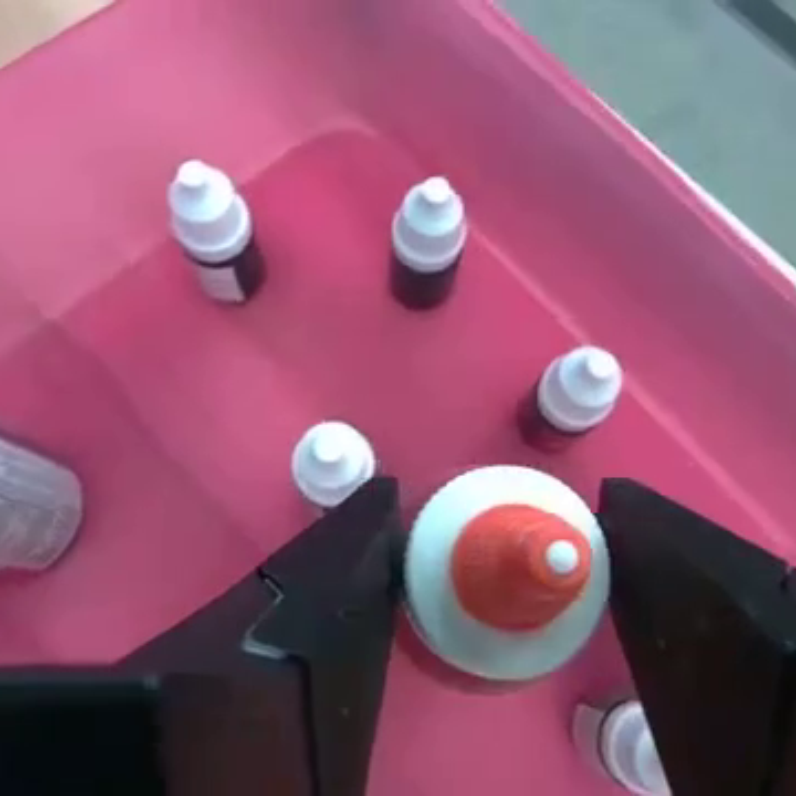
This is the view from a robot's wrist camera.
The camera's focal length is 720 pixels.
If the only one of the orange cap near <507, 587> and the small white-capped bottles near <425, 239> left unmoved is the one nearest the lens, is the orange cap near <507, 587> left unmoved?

Yes.

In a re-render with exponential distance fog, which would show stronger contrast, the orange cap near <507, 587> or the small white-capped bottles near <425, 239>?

The orange cap.

